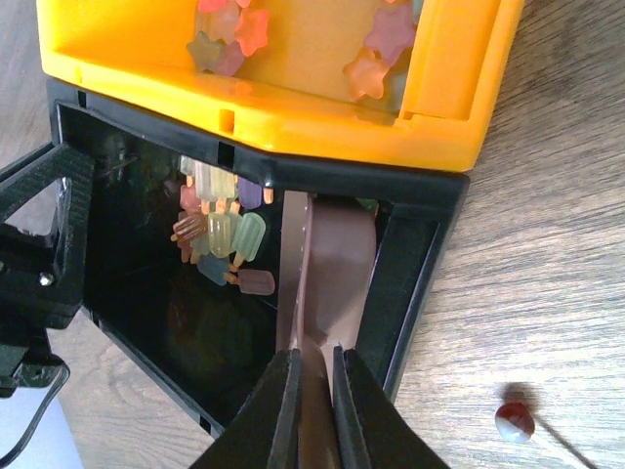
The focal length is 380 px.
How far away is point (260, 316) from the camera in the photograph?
0.210 meters

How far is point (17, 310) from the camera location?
0.176 m

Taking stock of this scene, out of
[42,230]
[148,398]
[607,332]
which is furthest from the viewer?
[42,230]

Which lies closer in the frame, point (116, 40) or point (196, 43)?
point (116, 40)

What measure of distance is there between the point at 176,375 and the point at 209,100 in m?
0.123

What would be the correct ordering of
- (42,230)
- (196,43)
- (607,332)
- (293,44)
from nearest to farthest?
(607,332)
(293,44)
(196,43)
(42,230)

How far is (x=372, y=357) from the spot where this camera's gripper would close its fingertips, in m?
0.041

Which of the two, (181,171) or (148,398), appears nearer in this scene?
(181,171)

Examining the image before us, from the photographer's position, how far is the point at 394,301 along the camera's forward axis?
0.122 m

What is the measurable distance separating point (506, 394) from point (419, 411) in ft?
0.147

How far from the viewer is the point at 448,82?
0.362 ft

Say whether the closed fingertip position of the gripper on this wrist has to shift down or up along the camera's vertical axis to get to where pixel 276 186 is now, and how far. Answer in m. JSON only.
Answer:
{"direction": "up", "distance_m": 0.048}

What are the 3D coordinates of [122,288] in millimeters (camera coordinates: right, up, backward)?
(-109, -32, -220)

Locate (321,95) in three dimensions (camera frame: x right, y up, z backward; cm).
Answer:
(0.5, 6.3, -17.2)

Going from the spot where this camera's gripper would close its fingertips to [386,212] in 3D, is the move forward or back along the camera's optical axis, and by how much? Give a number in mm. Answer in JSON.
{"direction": "forward", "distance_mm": 17}

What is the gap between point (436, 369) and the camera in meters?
0.176

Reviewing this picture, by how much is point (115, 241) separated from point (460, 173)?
0.624 feet

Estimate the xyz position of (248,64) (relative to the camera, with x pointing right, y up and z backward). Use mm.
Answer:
(-32, 87, -195)

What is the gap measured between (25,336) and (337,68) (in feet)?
0.611

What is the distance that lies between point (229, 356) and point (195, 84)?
12.2 centimetres

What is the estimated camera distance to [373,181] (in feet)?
0.348

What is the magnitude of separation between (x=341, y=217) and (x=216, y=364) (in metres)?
0.109

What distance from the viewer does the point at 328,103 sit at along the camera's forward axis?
0.490 feet

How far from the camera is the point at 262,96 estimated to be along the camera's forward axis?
0.134 metres

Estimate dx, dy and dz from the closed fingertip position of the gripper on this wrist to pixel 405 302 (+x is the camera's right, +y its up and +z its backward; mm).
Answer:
(28, 13, -25)

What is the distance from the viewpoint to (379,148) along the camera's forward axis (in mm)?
106

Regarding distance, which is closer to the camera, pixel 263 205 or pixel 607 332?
pixel 607 332
